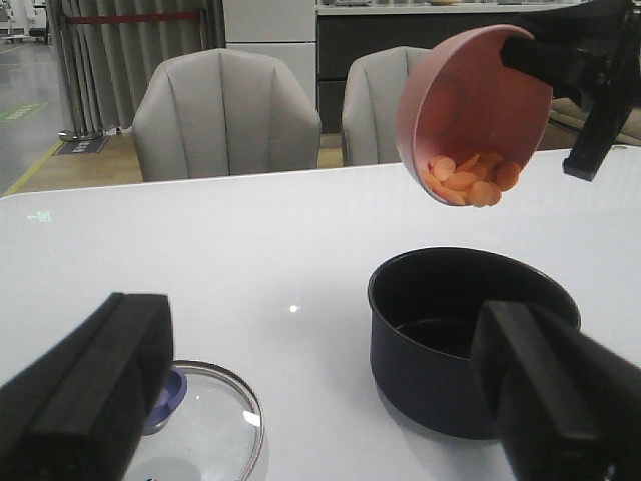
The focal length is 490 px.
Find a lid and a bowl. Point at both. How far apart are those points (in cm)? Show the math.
Lid: pixel (210, 440), depth ≈ 39.4 cm
Bowl: pixel (428, 293), depth ≈ 50.3 cm
Gap across the image ≈ 22.0 cm
Depth gap = 50.3 - 39.4 = 10.9 cm
Straight-line distance = sqrt(gap across the image^2 + depth gap^2) = sqrt(22.0^2 + 10.9^2) = 24.6 cm
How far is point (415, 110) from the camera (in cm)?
33.2
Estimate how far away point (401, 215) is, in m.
0.770
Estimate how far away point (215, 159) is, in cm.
132.4
